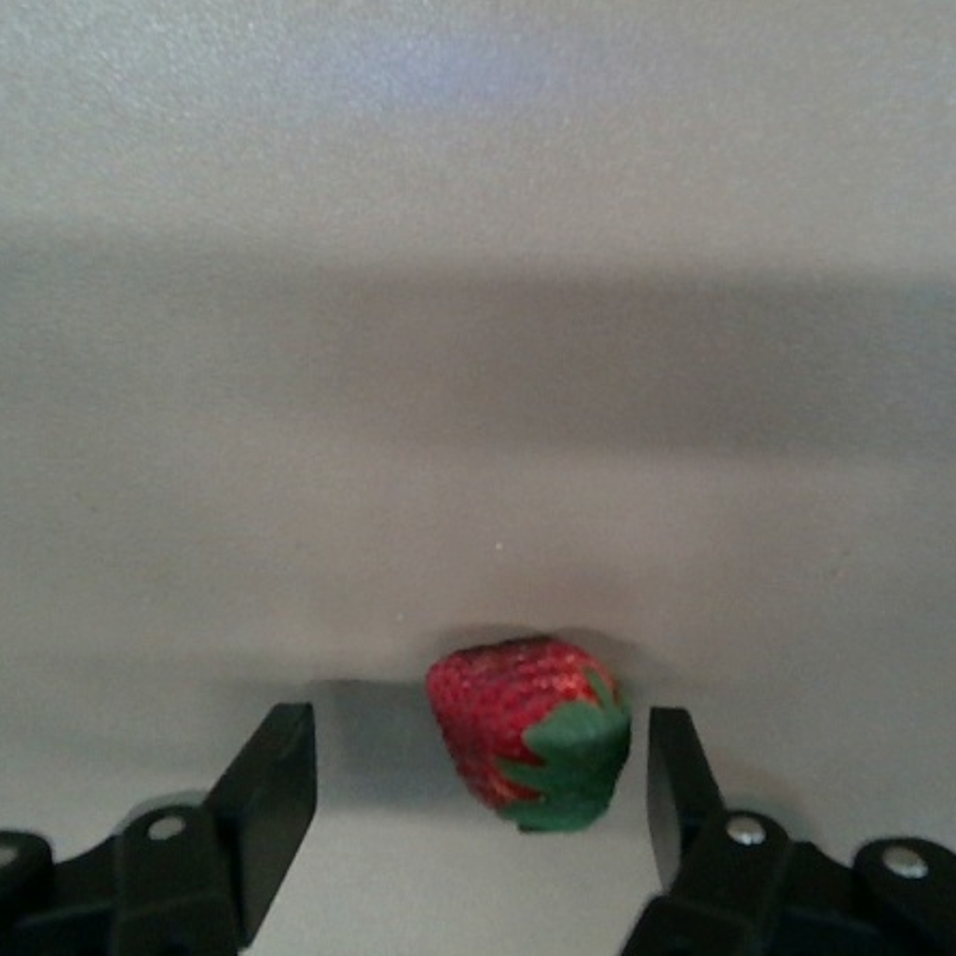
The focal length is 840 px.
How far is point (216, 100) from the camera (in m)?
0.131
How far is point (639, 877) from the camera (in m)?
0.177
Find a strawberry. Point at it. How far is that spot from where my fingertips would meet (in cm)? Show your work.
Where the fingertips would meet: at (487, 745), depth ≈ 16.4 cm
Strawberry: at (529, 713), depth ≈ 14.1 cm
Forward = object depth − fingertip depth = 14.1 − 16.4 = -2.3 cm
Right of the fingertips ≈ 0.9 cm
Down from the fingertips ≈ -1.4 cm
Straight-line distance = √(forward² + right² + down²) = √((-2.3)² + 0.9² + (-1.4)²) = 2.8 cm
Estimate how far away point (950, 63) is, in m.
0.130
